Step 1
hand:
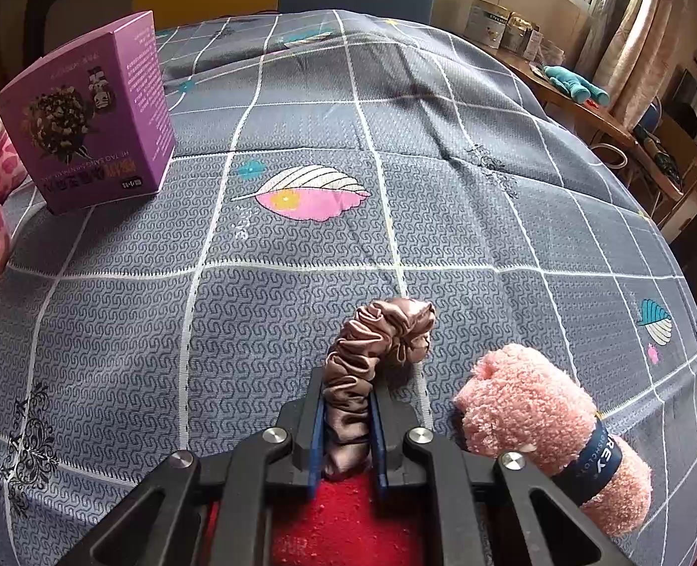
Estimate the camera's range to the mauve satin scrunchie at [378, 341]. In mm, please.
104 mm

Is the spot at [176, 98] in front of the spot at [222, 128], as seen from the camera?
Nope

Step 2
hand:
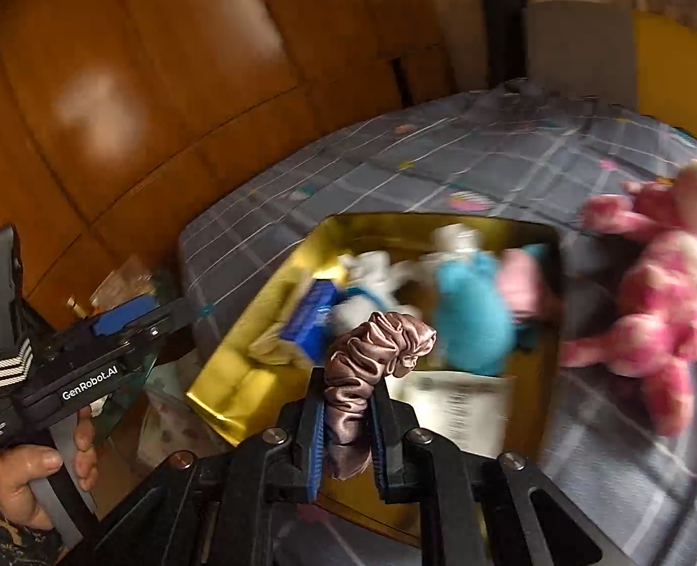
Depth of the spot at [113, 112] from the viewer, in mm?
533 mm

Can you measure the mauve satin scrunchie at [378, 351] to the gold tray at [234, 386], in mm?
233 mm

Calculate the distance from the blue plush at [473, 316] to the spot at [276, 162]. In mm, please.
870 mm

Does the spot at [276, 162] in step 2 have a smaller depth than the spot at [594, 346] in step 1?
Nope

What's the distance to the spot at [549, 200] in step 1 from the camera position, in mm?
226 mm

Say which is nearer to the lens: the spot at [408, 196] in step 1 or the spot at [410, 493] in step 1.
The spot at [410, 493] in step 1

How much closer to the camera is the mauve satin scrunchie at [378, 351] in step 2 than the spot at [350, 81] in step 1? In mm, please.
177 mm

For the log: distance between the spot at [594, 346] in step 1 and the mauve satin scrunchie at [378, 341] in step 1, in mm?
163 mm

